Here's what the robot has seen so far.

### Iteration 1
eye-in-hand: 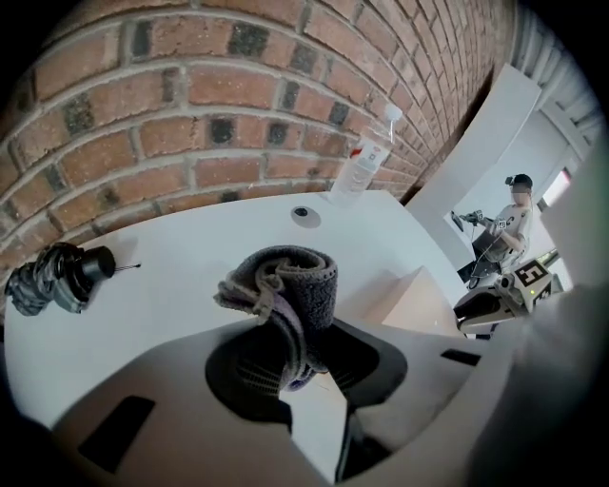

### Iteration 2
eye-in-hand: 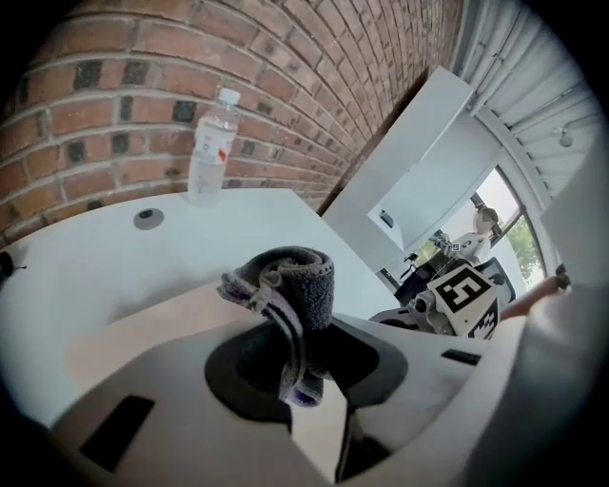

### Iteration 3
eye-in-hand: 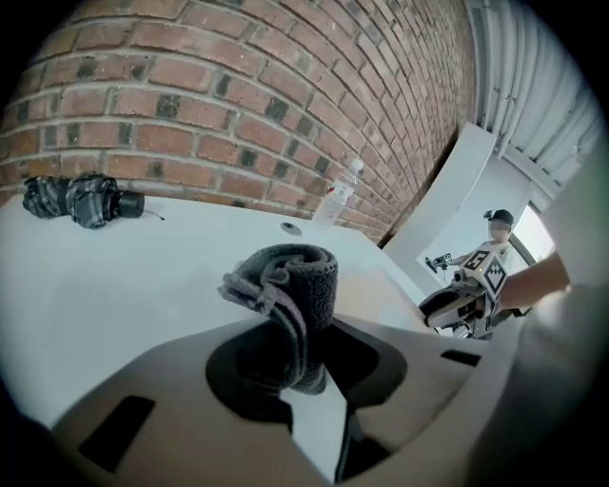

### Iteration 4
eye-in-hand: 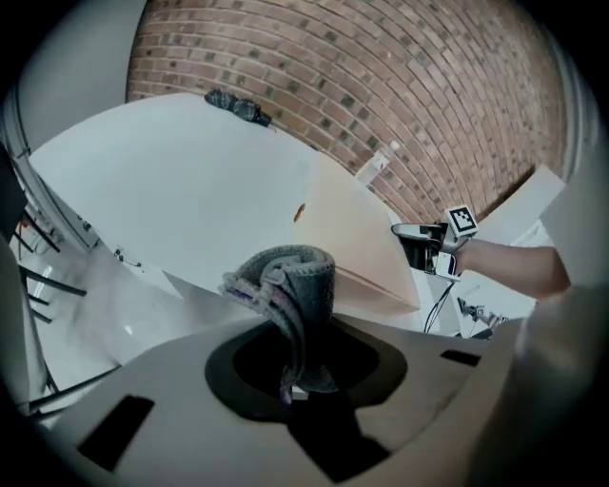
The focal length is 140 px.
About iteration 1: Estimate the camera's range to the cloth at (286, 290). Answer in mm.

The distance between the lens and the cloth at (286, 290) is 76mm.

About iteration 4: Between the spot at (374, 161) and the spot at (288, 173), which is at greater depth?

Between the spot at (288, 173) and the spot at (374, 161), the one that lies farther from the camera is the spot at (374, 161).

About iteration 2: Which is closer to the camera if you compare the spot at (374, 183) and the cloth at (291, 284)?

Between the spot at (374, 183) and the cloth at (291, 284), the one closer to the camera is the cloth at (291, 284).

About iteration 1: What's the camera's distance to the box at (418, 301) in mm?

Seen from the camera, the box at (418, 301) lies at a depth of 153mm.

